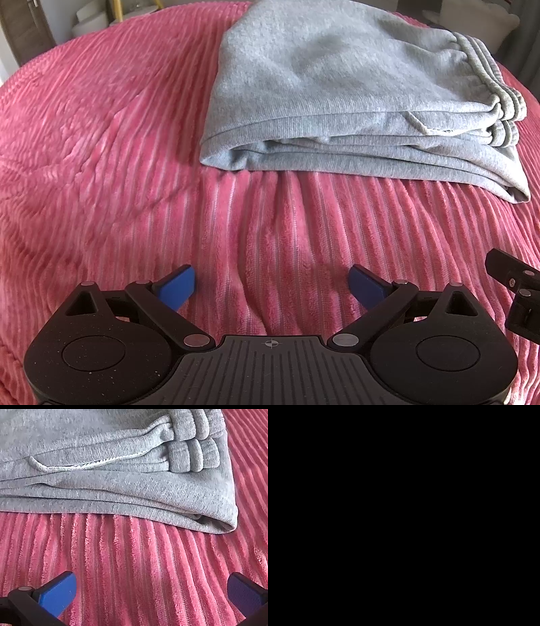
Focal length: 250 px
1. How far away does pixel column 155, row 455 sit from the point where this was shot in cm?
21.8cm.
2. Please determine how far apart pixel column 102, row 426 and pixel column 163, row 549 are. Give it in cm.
About 12.9cm, straight-line.
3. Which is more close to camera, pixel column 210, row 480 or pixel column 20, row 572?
Should be pixel column 20, row 572.
